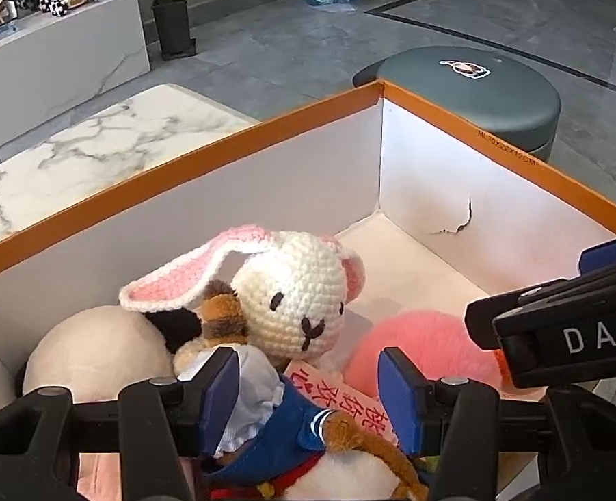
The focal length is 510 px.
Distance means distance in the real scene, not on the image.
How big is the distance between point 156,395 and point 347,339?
0.22m

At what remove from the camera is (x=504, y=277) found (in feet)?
1.01

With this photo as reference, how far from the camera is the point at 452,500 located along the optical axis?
2.50 inches

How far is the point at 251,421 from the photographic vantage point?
0.17 meters

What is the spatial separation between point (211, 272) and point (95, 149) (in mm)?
349

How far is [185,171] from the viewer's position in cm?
26.6

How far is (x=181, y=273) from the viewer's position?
0.24 meters

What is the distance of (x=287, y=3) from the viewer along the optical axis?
215.0 cm

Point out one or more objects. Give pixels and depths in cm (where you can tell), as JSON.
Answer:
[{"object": "orange-rimmed white box", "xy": [188, 200], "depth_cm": 27.7}, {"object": "pink pom-pom", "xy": [411, 337]}, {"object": "white crochet rabbit", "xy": [295, 292], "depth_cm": 21.4}, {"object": "marble table", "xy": [49, 165], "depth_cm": 48.4}, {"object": "blue-dressed plush", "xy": [277, 419], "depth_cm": 17.4}]

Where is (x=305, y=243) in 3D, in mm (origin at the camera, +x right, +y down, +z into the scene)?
(-1, -3, 229)

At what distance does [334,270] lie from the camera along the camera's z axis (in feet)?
0.75

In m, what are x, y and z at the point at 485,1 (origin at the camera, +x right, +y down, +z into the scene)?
(0.876, -1.230, 2.209)

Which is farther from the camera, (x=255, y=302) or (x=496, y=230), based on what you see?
(x=496, y=230)

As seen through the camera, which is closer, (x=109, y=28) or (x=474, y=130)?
(x=474, y=130)

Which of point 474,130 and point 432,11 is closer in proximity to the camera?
point 474,130

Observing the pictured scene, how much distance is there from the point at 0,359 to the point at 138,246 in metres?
0.11

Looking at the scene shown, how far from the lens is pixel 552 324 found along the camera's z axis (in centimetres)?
10.4

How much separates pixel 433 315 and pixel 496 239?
8.3cm
